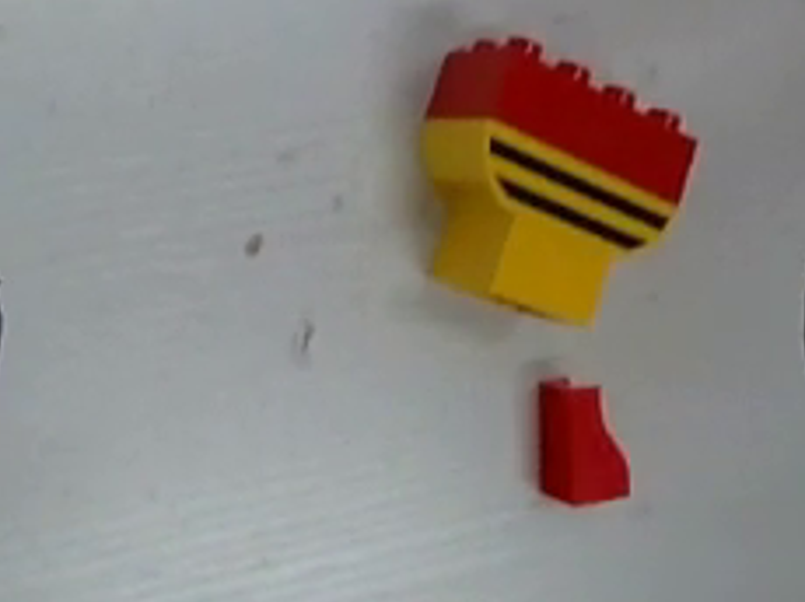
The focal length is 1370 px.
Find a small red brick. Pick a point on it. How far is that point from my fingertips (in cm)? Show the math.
Where the fingertips would meet: at (390, 277), depth ~ 14.9 cm
Small red brick: at (582, 446), depth ~ 36.7 cm
Ahead = object depth - fingertip depth = 36.7 - 14.9 = 21.8 cm
Right of the fingertips ~ 4.3 cm
Down from the fingertips ~ 6.9 cm
Total distance = sqrt(ahead**2 + right**2 + down**2) = sqrt(21.8**2 + 4.3**2 + 6.9**2) = 23.3 cm
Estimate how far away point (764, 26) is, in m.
0.417
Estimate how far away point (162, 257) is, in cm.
32.2
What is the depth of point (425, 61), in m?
0.358
